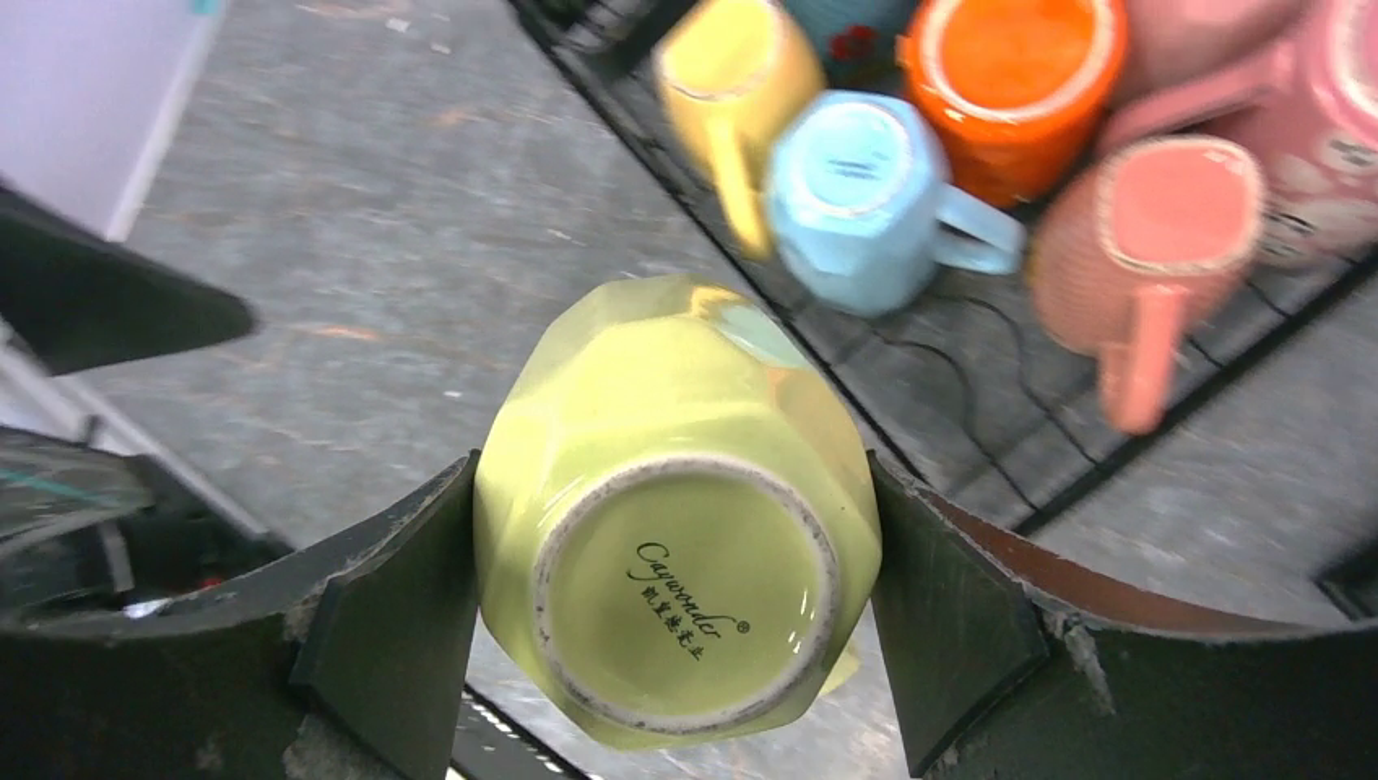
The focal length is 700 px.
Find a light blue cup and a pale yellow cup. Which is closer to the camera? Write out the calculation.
Light blue cup: pixel (873, 220), depth ≈ 27.3 cm
Pale yellow cup: pixel (738, 69), depth ≈ 30.2 cm
Compare the depths: 27.3 < 30.2
Closer to the camera: light blue cup
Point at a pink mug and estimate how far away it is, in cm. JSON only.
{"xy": [1289, 101], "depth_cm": 24.1}
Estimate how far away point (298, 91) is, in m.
0.55
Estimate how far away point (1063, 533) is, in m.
0.36
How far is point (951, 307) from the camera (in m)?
0.39
